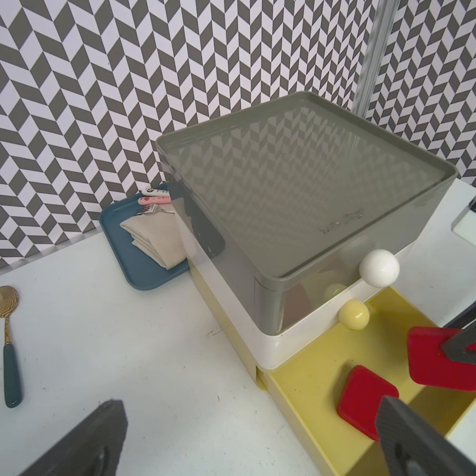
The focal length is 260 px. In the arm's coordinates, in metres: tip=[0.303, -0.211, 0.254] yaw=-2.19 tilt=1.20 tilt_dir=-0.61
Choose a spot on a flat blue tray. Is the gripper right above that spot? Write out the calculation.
Flat blue tray: at (119, 247)
Spot straight below the gripper: (241, 472)
Error right in the image ≈ -0.211 m
Error up in the image ≈ 0.296 m
Image right, in the arm's axes = (cos(yaw), sin(yaw)) = (cos(-2.19), sin(-2.19)) = (-0.580, -0.814)
Image up, in the arm's axes = (-sin(yaw), cos(yaw)) = (0.814, -0.580)
Move = error right * image right + error up * image up = -0.211 * (-0.580, -0.814) + 0.296 * (0.814, -0.580) = (0.363, 0.000) m
Target = tip + move = (0.303, -0.211) + (0.363, 0.000) = (0.666, -0.211) m
Length of the move = sqrt(0.363^2 + 0.000^2) = 0.363 m
Lined up (within 0.02 m)? 0.363 >= 0.02, so no
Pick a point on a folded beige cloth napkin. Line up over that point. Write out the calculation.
Folded beige cloth napkin: at (154, 238)
Spot straight below the gripper: (241, 472)
Error right in the image ≈ -0.138 m
Error up in the image ≈ 0.287 m
Image right, in the arm's axes = (cos(yaw), sin(yaw)) = (cos(-2.19), sin(-2.19)) = (-0.580, -0.814)
Image up, in the arm's axes = (-sin(yaw), cos(yaw)) = (0.814, -0.580)
Move = error right * image right + error up * image up = -0.138 * (-0.580, -0.814) + 0.287 * (0.814, -0.580) = (0.314, -0.054) m
Target = tip + move = (0.303, -0.211) + (0.314, -0.054) = (0.617, -0.265) m
Length of the move = sqrt(0.314^2 + (-0.054)^2) = 0.319 m
Already lined up (within 0.02 m)? 0.319 >= 0.02, so no
